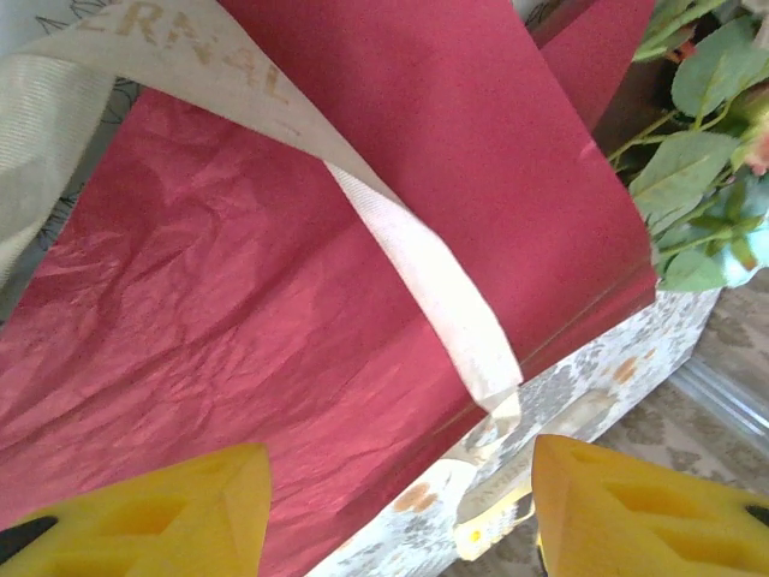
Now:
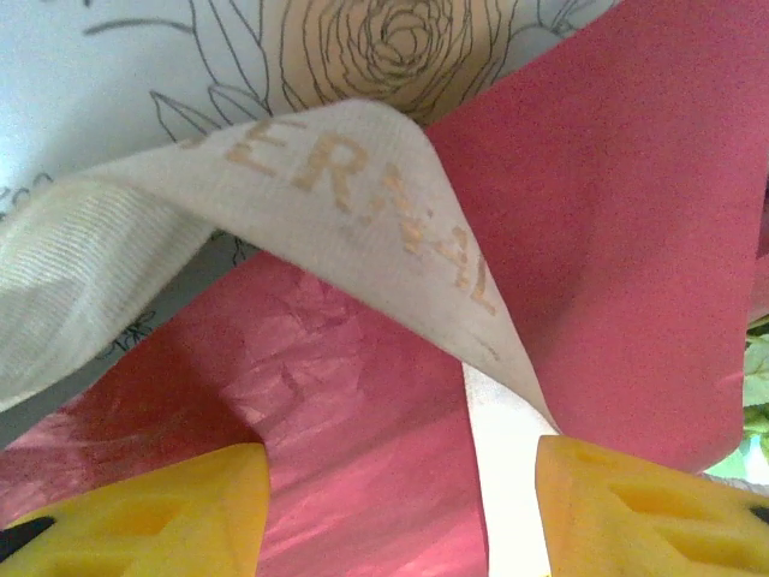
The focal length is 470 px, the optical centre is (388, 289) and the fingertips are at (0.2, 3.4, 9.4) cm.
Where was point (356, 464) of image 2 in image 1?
[296, 277]
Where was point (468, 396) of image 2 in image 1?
[353, 203]
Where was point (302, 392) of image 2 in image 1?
[218, 215]
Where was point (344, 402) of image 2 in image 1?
[254, 218]
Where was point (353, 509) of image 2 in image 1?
[313, 323]
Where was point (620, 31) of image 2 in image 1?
out of view
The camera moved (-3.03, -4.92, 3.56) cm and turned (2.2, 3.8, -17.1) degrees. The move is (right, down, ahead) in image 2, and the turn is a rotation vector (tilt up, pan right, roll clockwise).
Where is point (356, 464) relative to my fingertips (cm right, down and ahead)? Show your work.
Same point in image 1: (296, 277)
Lens distortion: small
Without the rotation = (296, 277) rotated by (-2.2, -3.8, 17.1) degrees = (269, 263)
Shift in y = 263 - 464 = -201 px
Pixels from centre = 263 - 289 = -26 px
Depth = (focal length · move down - pixels from centre · move ahead) / shift = (470 · (-4.92) - (-26) · 3.56) / (-201) = (-2312.4 - (-92.56)) / (-201) = -2219.84 / (-201) = 11.0 cm
Right of the camera = (x - centre x) · depth / focal length = (356 - 388) · 11.0 / 470 = -0.7 cm
Down from the camera = (y - centre y) · depth / focal length = (464 - 289) · 11.0 / 470 = 4.1 cm
Offset = (right, down, depth) - fingertips = (-0.7, 4.1, 11.0) - (0.2, 3.4, 9.4) = (-0.9, 0.7, 1.6) cm
Between the fingers? maybe
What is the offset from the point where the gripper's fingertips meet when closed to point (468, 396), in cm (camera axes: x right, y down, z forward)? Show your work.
Same point in image 1: (353, 203)
Lens distortion: small
Without the rotation = (353, 203) rotated by (-2.2, -3.8, 17.1) degrees = (346, 210)
Shift in y = 210 - 396 = -186 px
Pixels from centre = 210 - 289 = -79 px
Depth = (focal length · move down - pixels from centre · move ahead) / shift = (470 · (-4.92) - (-79) · 3.56) / (-186) = (-2312.4 - (-281.24)) / (-186) = -2031.16 / (-186) = 10.9 cm
Right of the camera = (x - centre x) · depth / focal length = (468 - 388) · 10.9 / 470 = 1.9 cm
Down from the camera = (y - centre y) · depth / focal length = (396 - 289) · 10.9 / 470 = 2.5 cm
Offset = (right, down, depth) - fingertips = (1.9, 2.5, 10.9) - (0.2, 3.4, 9.4) = (1.7, -0.9, 1.5) cm
Between the fingers? no
